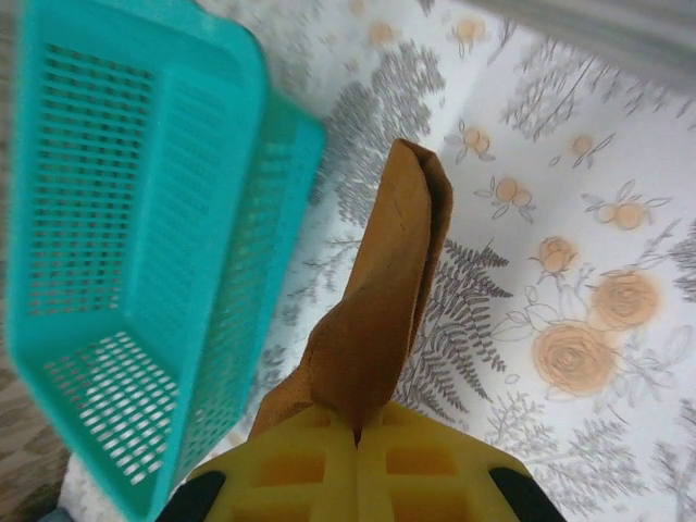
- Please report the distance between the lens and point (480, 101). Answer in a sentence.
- It's roughly 24.2 centimetres from the lens.
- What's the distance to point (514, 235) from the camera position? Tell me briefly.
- Maybe 24.0 centimetres.
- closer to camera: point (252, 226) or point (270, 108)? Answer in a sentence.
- It looks like point (270, 108) is nearer.
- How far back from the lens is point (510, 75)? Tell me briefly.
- Maybe 23.2 centimetres.
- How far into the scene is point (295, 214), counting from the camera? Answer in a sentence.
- I'd estimate 30.9 centimetres.
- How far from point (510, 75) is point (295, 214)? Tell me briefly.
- Close to 16.5 centimetres.
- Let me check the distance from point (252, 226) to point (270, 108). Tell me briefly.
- approx 7.6 centimetres
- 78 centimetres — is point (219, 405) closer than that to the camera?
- yes
